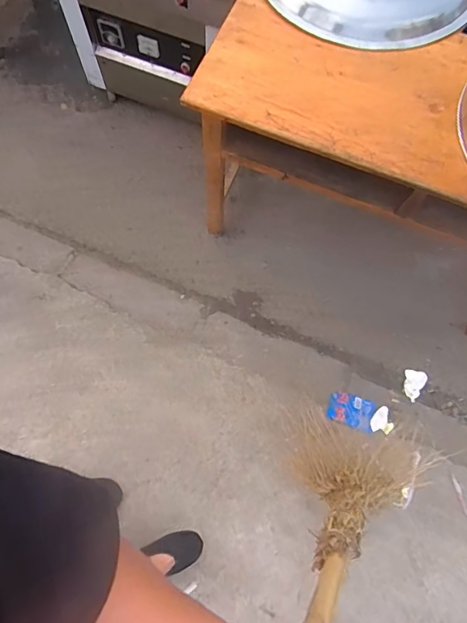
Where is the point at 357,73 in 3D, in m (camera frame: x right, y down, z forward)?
(0.262, -0.503, 0.875)

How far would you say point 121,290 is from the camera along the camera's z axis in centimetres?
142.0

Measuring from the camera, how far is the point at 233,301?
1434 millimetres

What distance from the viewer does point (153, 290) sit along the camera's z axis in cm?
142.9

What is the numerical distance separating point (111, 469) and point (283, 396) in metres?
0.521

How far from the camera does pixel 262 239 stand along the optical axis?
57.96 inches

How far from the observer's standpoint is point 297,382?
1350mm

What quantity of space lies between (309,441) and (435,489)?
36.8 centimetres

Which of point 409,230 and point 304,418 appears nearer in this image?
point 304,418

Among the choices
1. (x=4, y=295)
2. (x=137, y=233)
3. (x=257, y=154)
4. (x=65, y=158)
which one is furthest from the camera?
(x=65, y=158)

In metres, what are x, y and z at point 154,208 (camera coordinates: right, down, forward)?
(-0.290, -0.379, 1.549)

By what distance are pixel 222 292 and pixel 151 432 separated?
19.34 inches

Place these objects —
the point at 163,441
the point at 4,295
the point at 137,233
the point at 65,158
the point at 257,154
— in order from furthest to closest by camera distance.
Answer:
the point at 65,158 > the point at 137,233 > the point at 4,295 > the point at 163,441 > the point at 257,154

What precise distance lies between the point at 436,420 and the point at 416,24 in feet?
3.513

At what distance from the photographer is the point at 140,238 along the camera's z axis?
1.510m

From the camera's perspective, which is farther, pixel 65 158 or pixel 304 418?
pixel 65 158

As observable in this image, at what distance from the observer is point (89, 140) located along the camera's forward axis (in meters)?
1.591

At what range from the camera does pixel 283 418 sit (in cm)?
129.4

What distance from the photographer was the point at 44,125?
1.717 metres

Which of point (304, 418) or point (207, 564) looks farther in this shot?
point (304, 418)

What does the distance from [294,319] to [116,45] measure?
3.498ft

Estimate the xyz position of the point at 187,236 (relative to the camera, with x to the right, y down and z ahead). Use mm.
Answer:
(-165, -268, 1503)

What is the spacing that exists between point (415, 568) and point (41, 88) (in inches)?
81.24
